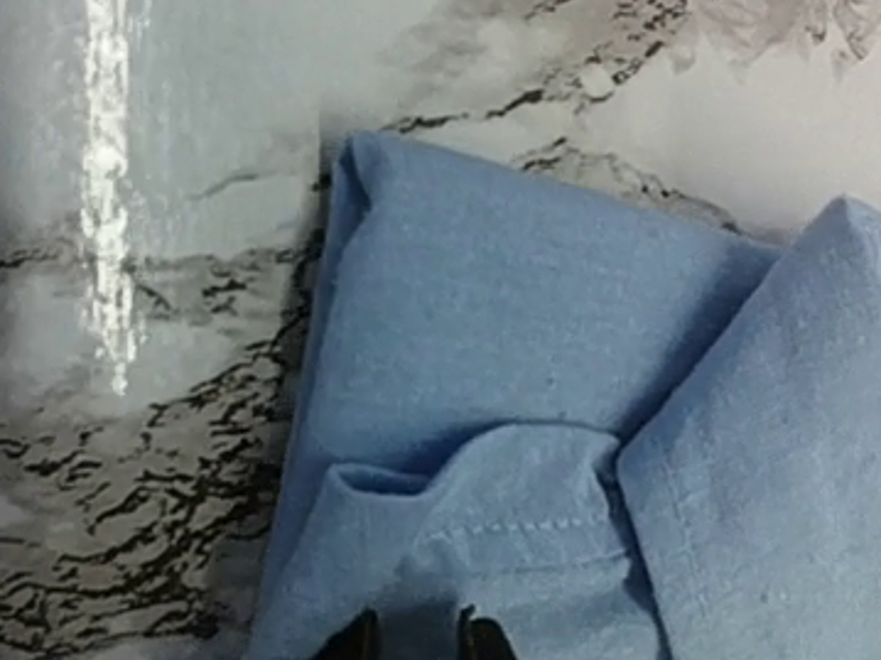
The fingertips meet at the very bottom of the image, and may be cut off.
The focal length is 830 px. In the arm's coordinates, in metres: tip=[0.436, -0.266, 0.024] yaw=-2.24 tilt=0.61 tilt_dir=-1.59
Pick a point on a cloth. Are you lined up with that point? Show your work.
Cloth: at (629, 430)
Where the gripper would land if it went straight down: (416, 651)
Gap right in the picture: about 0.036 m
Gap up in the picture: about 0.022 m
Picture right, in the arm's axes = (cos(yaw), sin(yaw)) = (cos(-2.24), sin(-2.24)) = (-0.620, -0.784)
Picture up, in the arm's axes = (-sin(yaw), cos(yaw)) = (0.784, -0.620)
Move = gap right * picture right + gap up * picture up = 0.036 * (-0.620, -0.784) + 0.022 * (0.784, -0.620) = (-0.005, -0.042) m
Goal = tip + move = (0.436, -0.266) + (-0.005, -0.042) = (0.431, -0.308) m
Length of the move = sqrt((-0.005)^2 + (-0.042)^2) = 0.042 m
Lined up (within 0.02 m)? 0.042 >= 0.02, so no
